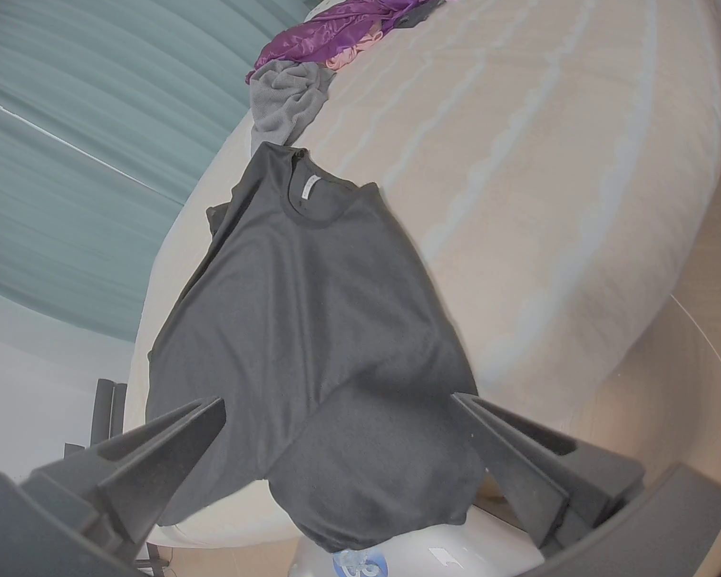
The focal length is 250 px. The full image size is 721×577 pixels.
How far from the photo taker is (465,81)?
0.184m

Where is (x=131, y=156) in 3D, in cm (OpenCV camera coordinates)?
(-139.8, -81.9, 99.8)

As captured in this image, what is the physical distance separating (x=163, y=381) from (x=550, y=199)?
591 mm

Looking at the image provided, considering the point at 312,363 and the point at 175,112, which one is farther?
the point at 175,112

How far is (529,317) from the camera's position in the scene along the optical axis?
111mm

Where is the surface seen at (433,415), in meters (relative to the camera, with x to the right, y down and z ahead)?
(0.039, 0.066, 0.120)

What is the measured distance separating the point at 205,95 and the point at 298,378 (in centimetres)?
170.1

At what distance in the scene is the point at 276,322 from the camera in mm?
220

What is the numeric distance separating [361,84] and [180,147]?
59.13 inches

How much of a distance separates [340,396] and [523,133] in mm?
217

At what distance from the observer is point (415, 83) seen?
0.744 feet

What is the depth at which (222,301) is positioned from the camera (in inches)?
12.12

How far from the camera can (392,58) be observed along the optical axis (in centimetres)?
28.1

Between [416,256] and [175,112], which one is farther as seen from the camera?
[175,112]

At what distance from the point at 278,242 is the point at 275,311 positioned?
0.288 ft

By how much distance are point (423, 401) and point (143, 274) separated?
2276mm

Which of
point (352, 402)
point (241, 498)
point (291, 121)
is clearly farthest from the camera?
point (291, 121)

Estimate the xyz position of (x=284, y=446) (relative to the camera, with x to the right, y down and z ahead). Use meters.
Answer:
(-0.057, 0.125, 0.168)

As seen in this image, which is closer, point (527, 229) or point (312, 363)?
point (527, 229)

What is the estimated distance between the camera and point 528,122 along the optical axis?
136mm

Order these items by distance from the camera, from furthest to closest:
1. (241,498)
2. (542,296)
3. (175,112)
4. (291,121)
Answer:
(175,112), (291,121), (241,498), (542,296)

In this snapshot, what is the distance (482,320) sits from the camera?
4.88 inches

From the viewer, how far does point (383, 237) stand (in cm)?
18.0
